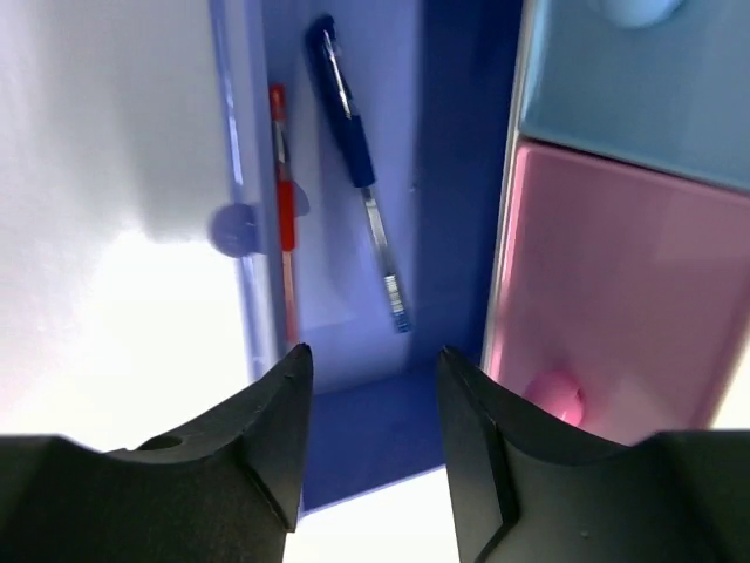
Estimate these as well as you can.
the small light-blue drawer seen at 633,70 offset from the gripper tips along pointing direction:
1.9 centimetres
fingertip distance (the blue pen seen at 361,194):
8.9 centimetres
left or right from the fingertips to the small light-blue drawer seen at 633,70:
Right
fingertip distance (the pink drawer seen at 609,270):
7.3 centimetres
